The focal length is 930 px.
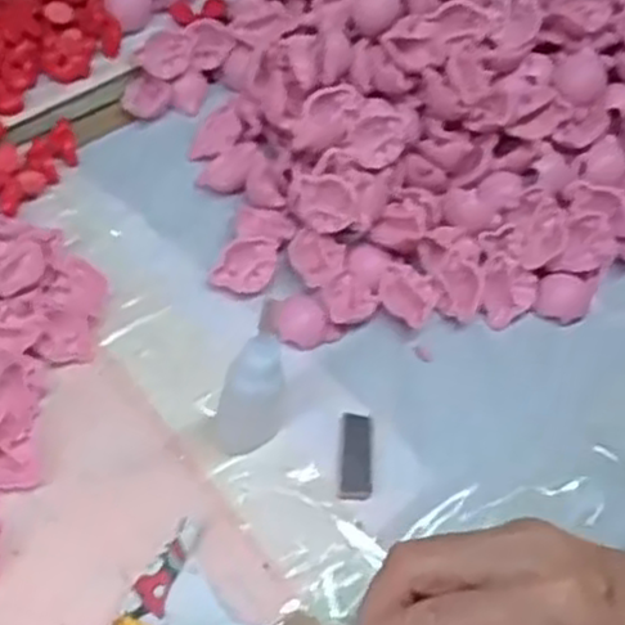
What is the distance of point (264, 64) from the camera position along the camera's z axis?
1.765ft

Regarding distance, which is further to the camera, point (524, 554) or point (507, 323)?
point (507, 323)

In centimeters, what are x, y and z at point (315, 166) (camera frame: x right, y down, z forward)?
(0.0, -7.8, 52.0)

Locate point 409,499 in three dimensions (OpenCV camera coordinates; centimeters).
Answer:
(4.3, 8.6, 42.8)

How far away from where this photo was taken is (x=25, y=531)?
1.307 ft

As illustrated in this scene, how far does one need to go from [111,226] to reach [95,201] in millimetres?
22

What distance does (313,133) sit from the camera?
519mm

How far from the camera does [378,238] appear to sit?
50.1 centimetres

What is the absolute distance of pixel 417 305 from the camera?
0.49 m

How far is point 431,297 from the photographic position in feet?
1.63

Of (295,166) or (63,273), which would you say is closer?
(63,273)

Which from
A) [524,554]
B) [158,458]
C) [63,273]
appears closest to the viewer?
[524,554]

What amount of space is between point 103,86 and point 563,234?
0.27 metres

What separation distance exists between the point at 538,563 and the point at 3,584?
0.714 feet

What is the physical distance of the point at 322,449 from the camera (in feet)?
1.43

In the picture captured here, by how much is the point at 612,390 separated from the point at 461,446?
0.09 metres

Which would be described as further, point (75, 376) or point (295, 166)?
point (295, 166)

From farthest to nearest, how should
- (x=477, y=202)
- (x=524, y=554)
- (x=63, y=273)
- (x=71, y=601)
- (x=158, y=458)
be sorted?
(x=477, y=202) → (x=63, y=273) → (x=158, y=458) → (x=71, y=601) → (x=524, y=554)

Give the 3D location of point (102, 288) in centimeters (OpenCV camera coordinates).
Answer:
(-10.9, -1.2, 47.5)

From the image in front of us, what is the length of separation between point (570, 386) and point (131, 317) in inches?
8.86

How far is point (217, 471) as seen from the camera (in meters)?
0.42

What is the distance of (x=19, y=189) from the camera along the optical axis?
500 millimetres

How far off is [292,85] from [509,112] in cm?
12.6
